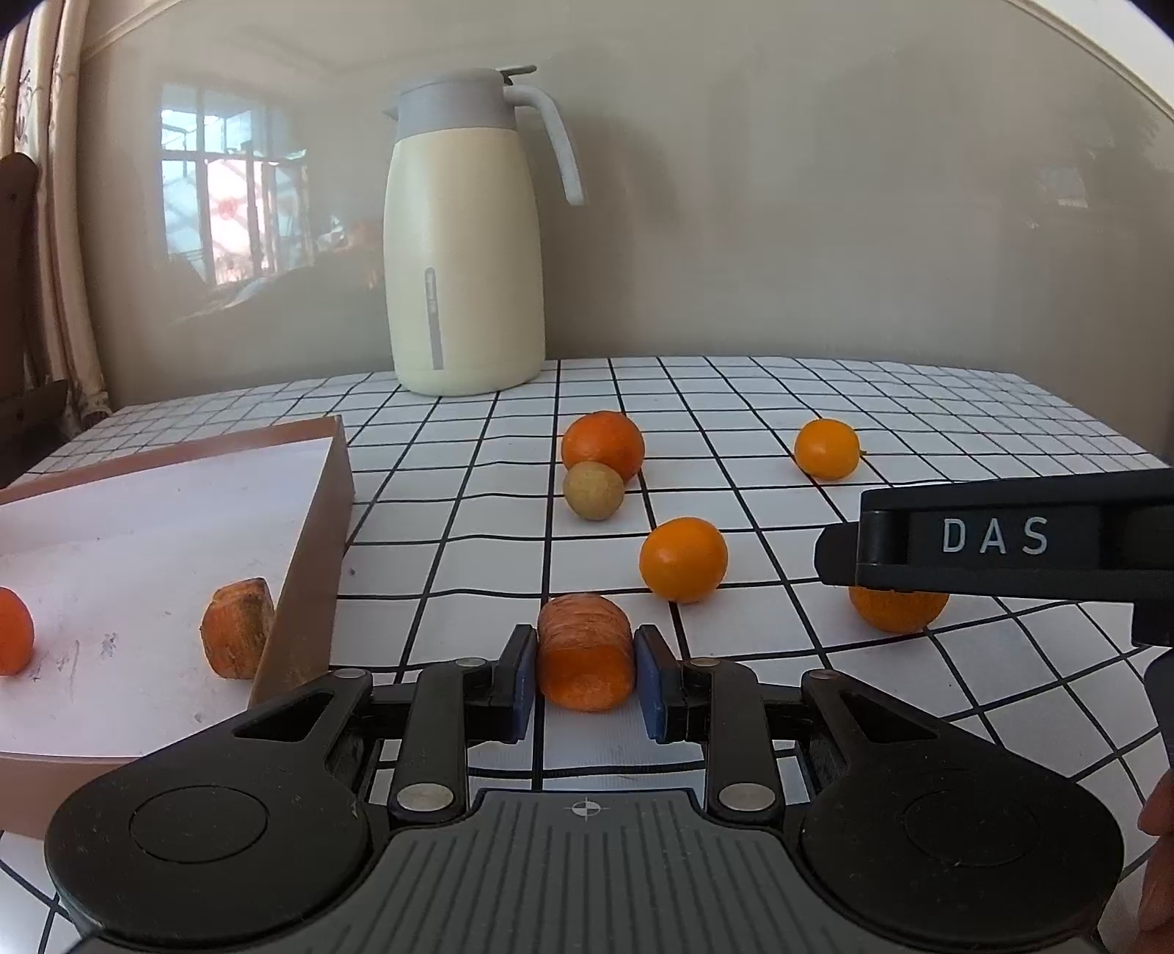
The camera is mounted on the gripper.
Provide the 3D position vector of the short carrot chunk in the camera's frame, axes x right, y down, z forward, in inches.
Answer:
(0.0, 1.4, 5.3)
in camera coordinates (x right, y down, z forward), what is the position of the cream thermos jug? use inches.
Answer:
(-3.5, -7.8, 14.5)
